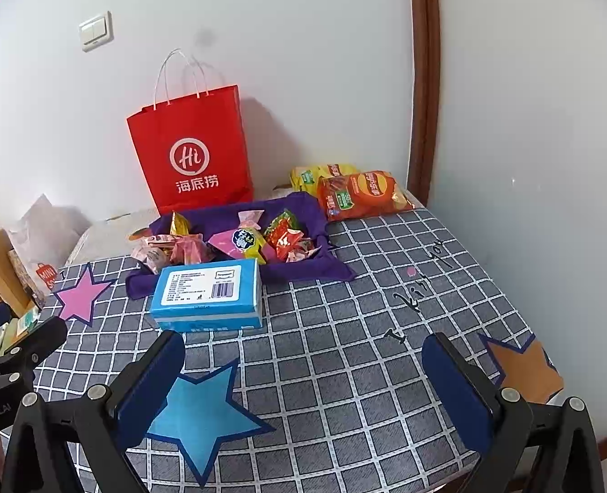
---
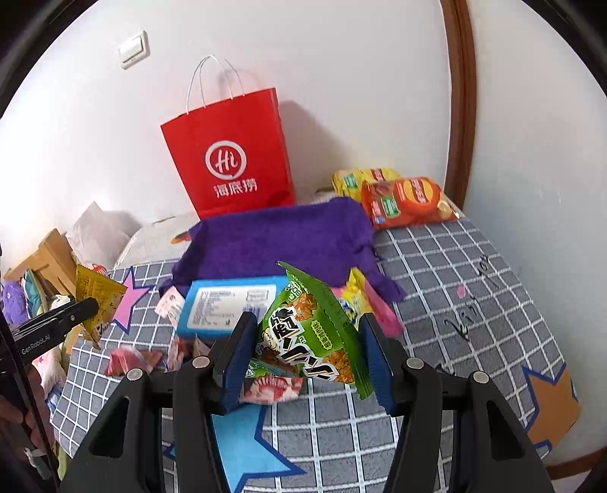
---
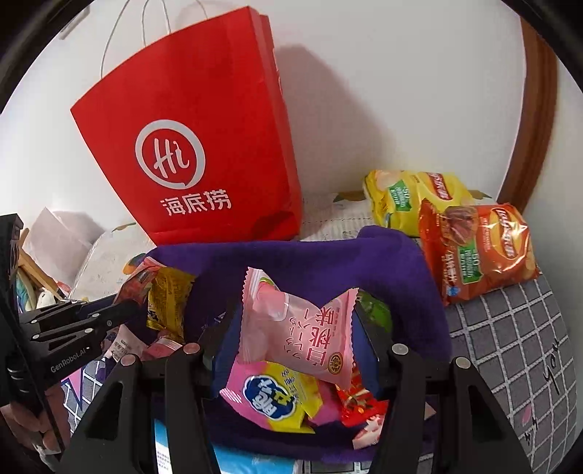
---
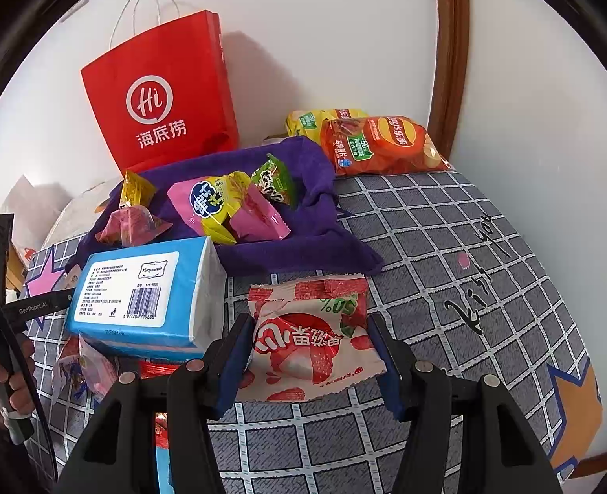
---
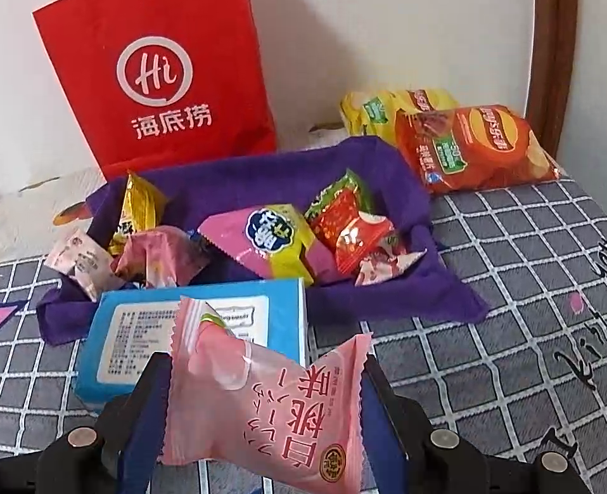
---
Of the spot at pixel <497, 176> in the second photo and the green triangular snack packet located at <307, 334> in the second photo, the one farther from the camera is the spot at pixel <497, 176> in the second photo.
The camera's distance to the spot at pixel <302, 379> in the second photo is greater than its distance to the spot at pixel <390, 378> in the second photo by 0.177 metres.
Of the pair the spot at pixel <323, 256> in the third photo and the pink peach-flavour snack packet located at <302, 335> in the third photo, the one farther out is the spot at pixel <323, 256> in the third photo.
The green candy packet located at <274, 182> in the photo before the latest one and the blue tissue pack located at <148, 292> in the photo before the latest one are 0.177 metres apart.
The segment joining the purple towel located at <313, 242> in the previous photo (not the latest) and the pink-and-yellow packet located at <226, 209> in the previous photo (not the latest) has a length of 0.085 metres.
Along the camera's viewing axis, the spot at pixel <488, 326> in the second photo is 0.244 metres out.
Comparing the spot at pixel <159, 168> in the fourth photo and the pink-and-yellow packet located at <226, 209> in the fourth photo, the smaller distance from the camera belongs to the pink-and-yellow packet located at <226, 209> in the fourth photo.
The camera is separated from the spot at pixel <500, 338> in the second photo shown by 0.226 metres.
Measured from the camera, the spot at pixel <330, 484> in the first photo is 0.206 metres away.
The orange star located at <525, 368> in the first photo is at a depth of 0.265 metres.
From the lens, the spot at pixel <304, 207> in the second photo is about 0.459 metres away.
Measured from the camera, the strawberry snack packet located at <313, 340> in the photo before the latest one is 0.095 metres away.
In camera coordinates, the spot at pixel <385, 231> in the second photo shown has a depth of 0.416 metres.
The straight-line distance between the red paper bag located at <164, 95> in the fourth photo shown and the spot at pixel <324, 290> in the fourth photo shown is 0.360 metres.
